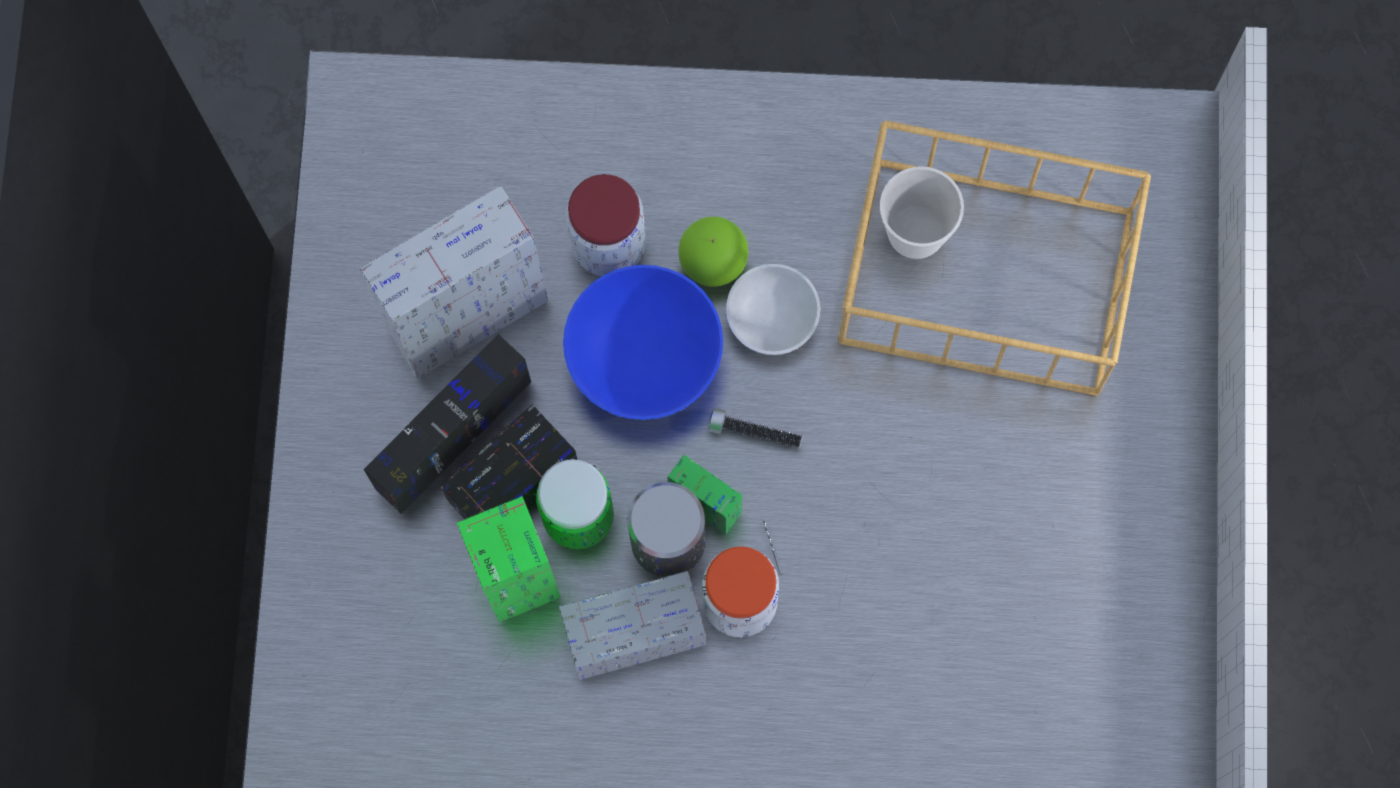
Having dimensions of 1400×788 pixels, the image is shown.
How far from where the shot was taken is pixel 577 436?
269.4 centimetres

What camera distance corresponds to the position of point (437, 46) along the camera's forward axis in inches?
141.59

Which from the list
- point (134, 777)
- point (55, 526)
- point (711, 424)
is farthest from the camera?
point (134, 777)

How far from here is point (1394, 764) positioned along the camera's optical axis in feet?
10.98

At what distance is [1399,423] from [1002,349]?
1041 millimetres

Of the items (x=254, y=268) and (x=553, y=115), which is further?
(x=254, y=268)

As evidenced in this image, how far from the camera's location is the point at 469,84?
9.147 feet

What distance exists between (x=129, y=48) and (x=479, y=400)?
1.665 feet

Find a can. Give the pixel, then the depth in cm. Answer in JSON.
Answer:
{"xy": [666, 529], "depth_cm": 255.8}

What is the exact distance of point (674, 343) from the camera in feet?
8.90

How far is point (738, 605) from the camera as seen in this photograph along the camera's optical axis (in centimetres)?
253.6

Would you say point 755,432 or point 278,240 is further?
point 278,240

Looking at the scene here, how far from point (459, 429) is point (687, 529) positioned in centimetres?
24.9

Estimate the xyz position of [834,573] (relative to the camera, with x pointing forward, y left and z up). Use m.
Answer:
(2.657, -0.133, -0.177)

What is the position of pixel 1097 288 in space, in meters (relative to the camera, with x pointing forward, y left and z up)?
(2.727, -0.403, 0.107)

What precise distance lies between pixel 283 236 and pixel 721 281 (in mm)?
1020

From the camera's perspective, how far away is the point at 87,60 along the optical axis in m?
2.53

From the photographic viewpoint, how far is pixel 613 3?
3609 millimetres
